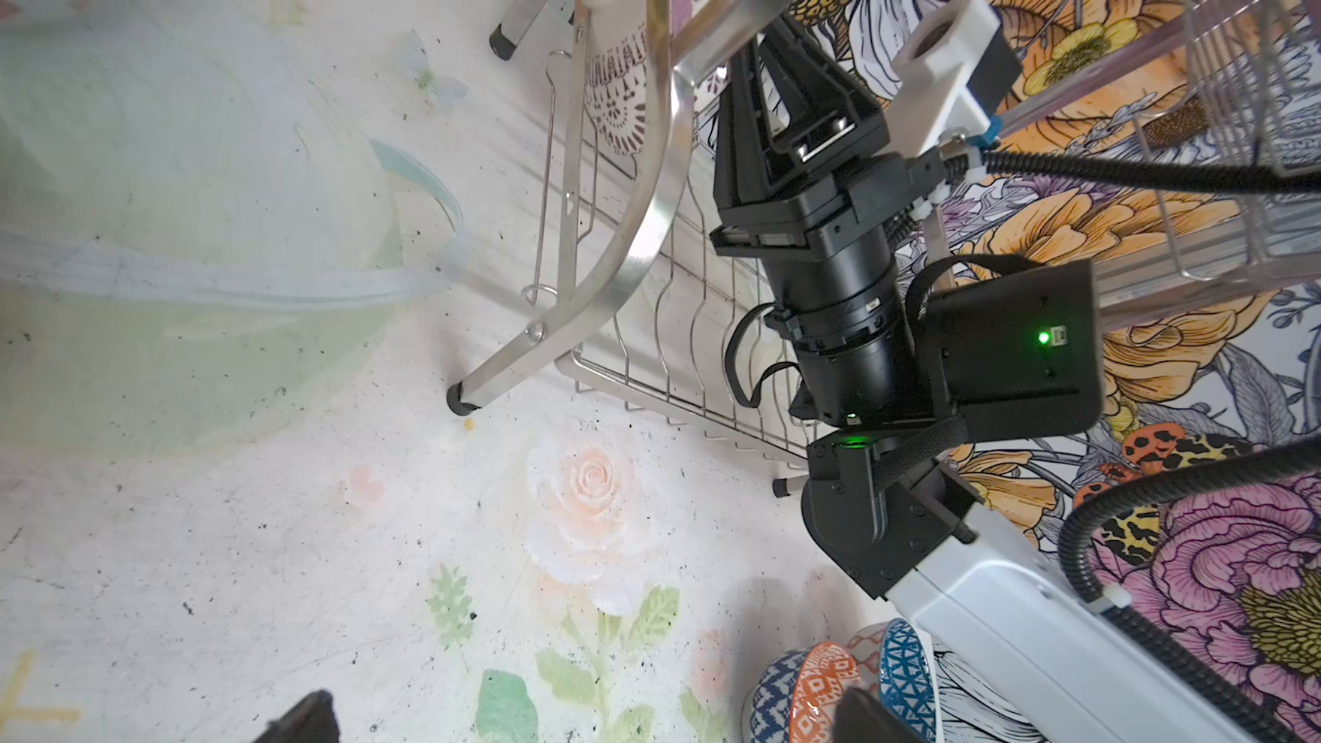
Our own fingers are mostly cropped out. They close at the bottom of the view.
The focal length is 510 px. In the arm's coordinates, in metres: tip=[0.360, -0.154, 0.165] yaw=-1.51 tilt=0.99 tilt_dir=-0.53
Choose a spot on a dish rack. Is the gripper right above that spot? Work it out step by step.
Dish rack: at (634, 330)
Where the gripper would land: (339, 661)
Offset right in the image ≈ 0.171 m
Offset up in the image ≈ 0.196 m
Image right, in the arm's axes = (cos(yaw), sin(yaw)) = (cos(-1.51), sin(-1.51)) = (0.061, -0.998)
Image up, in the arm's axes = (-sin(yaw), cos(yaw)) = (0.998, 0.061)
Move = offset right × image right + offset up × image up = 0.171 × (0.061, -0.998) + 0.196 × (0.998, 0.061) = (0.206, -0.159) m
Target = tip + move = (0.360, -0.154) + (0.206, -0.159) = (0.566, -0.313) m
Distance to move = √(0.206² + (-0.159)²) = 0.260 m
Lined up (within 0.02 m)? 0.260 ≥ 0.02, so no
